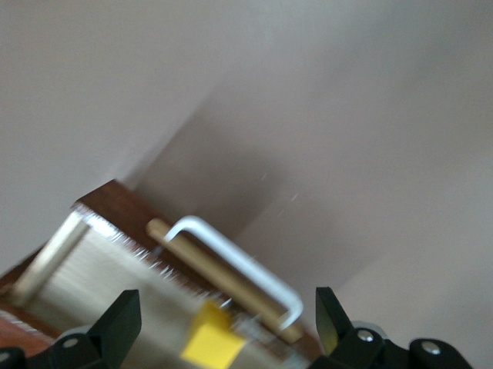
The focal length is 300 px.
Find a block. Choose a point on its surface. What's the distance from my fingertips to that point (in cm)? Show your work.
Where the fingertips would meet: pixel (228, 294), depth: about 16.4 cm
Block: pixel (212, 343), depth: about 29.3 cm
Ahead = object depth - fingertip depth = 29.3 - 16.4 = 12.9 cm
Right of the fingertips: about -2.5 cm
Down from the fingertips: about 9.6 cm
Distance = sqrt(ahead^2 + right^2 + down^2) = sqrt(12.9^2 + (-2.5)^2 + 9.6^2) = 16.3 cm
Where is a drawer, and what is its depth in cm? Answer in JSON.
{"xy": [85, 268], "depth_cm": 33.3}
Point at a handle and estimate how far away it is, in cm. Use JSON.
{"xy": [238, 265], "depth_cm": 31.2}
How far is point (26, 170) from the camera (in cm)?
42.8
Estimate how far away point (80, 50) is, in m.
0.38
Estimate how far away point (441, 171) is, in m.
0.42
